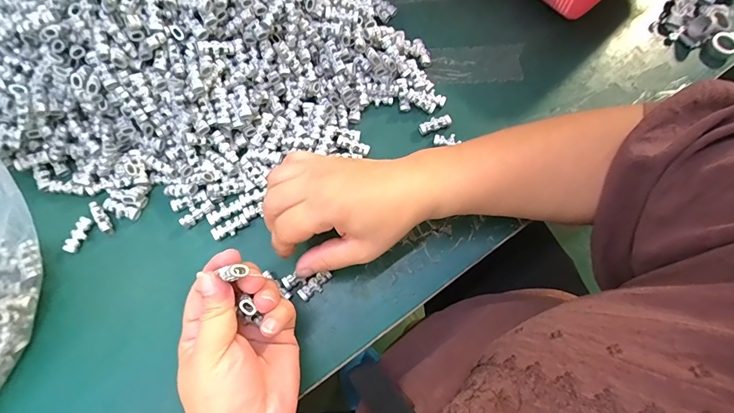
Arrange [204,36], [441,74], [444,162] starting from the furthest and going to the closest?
1. [441,74]
2. [204,36]
3. [444,162]

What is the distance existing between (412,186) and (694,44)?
14.53 inches

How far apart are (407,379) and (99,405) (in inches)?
9.42

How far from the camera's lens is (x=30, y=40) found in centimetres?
30.7

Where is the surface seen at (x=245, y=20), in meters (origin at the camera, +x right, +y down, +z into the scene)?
(-0.102, -0.156, 0.315)

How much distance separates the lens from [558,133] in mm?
284

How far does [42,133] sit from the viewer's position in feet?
1.048

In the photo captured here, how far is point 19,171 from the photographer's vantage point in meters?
0.321

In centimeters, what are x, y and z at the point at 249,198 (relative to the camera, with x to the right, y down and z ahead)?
(-10.1, -0.7, 32.5)

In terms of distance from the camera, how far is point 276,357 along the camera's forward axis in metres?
0.246

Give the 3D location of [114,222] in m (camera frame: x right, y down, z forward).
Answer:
(-0.214, 0.014, 0.319)

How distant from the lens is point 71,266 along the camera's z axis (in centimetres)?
31.1

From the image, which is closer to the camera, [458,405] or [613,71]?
[458,405]

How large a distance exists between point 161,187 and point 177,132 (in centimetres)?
5.2

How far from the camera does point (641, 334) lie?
0.191 meters

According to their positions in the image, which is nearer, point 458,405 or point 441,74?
point 458,405

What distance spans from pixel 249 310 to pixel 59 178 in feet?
0.768

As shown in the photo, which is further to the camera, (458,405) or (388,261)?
(388,261)

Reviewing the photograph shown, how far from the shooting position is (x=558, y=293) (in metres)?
0.426

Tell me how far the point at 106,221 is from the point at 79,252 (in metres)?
0.033

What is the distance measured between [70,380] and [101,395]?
2.8cm

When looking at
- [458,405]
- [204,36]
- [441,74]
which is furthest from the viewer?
[441,74]

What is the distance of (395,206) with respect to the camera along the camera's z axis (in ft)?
0.835
